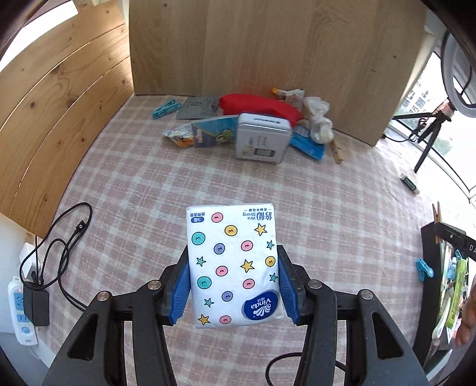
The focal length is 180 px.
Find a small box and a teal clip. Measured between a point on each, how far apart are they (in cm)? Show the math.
Small box: pixel (263, 137), depth ~ 20.9 cm
Teal clip: pixel (171, 106), depth ~ 28.2 cm
Gap in the image plane ~ 17.6 cm
Depth gap = 28.2 - 20.9 = 7.3 cm
Distance = sqrt(gap in the image plane**2 + depth gap**2) = sqrt(17.6**2 + 7.3**2) = 19.1 cm
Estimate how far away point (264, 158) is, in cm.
24.5
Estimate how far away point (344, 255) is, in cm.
20.4
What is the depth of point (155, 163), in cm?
24.4
